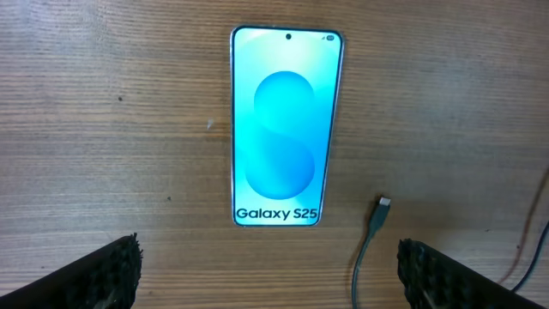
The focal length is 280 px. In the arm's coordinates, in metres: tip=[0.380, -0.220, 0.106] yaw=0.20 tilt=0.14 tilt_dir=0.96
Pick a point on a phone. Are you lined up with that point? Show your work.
Phone: at (286, 59)
Spot straight below the gripper: (258, 147)
Gap right in the image: about 0.018 m
Gap up in the image: about 0.060 m
Image right, in the arm's axes = (cos(yaw), sin(yaw)) = (cos(0.20), sin(0.20)) = (0.980, 0.199)
Image up, in the arm's axes = (-sin(yaw), cos(yaw)) = (-0.199, 0.980)
Move = gap right * image right + gap up * image up = 0.018 * (0.980, 0.199) + 0.060 * (-0.199, 0.980) = (0.006, 0.062) m
New position = tip + move = (0.380, -0.220) + (0.006, 0.062) = (0.386, -0.158) m
Distance to move = sqrt(0.006^2 + 0.062^2) = 0.062 m
Lined up (within 0.02 m)? 0.062 >= 0.02, so no
